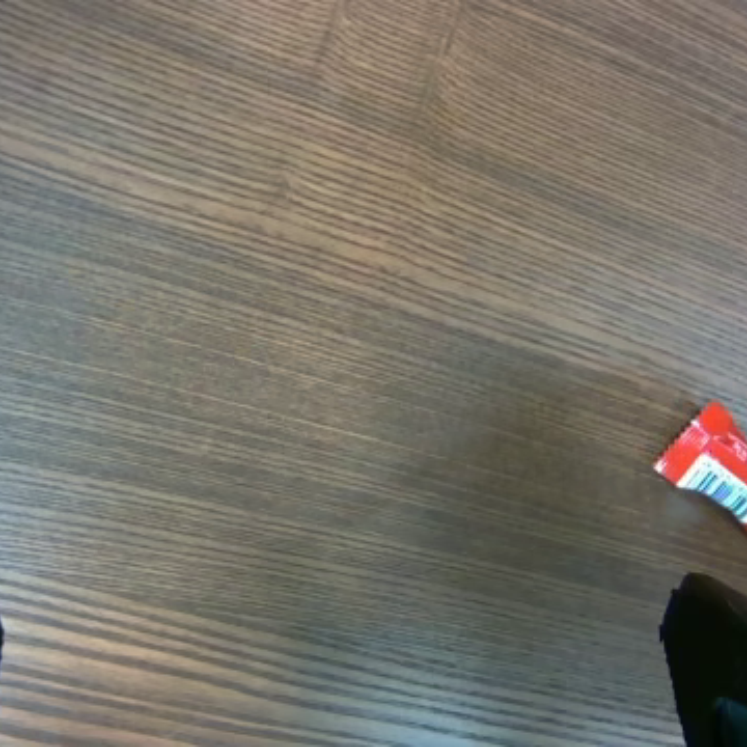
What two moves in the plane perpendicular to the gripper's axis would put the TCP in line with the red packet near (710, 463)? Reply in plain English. It's 5.8 inches right and 2.9 inches down.
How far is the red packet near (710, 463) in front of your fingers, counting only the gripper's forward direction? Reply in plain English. Around 5.9 inches forward.
